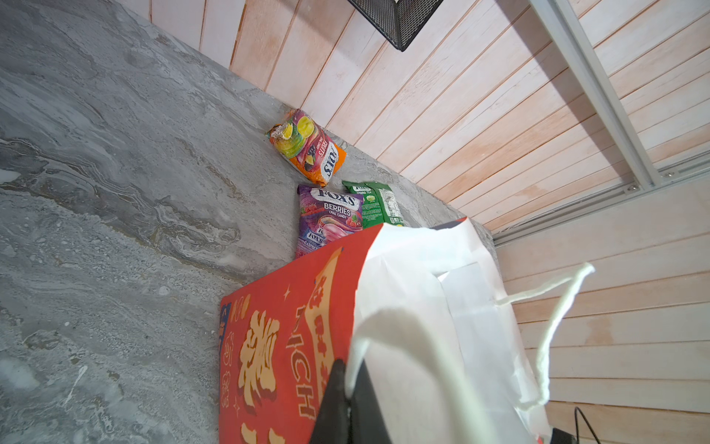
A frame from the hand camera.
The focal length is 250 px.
What's the camera's distance to the spot at pixel column 117, row 94?
a) 13.1 inches
b) 26.9 inches
c) 18.8 inches
d) 38.5 inches
a)
What's the camera's distance to the spot at pixel column 623, row 390?
a) 10.3 inches
b) 22.4 inches
c) 7.0 inches
d) 15.2 inches
b)
What's the camera's distance to the spot at pixel column 122, row 381?
a) 2.2 inches
b) 19.9 inches
c) 9.6 inches
d) 4.6 inches
c)
What's the camera's distance to the spot at pixel column 212, row 342?
a) 11.7 inches
b) 24.8 inches
c) 5.5 inches
d) 2.6 inches
a)
What's the camera's distance to the spot at pixel column 324, row 104?
a) 40.6 inches
b) 20.0 inches
b)
What's the camera's distance to the spot at pixel column 471, row 21?
a) 28.0 inches
b) 15.4 inches
b)
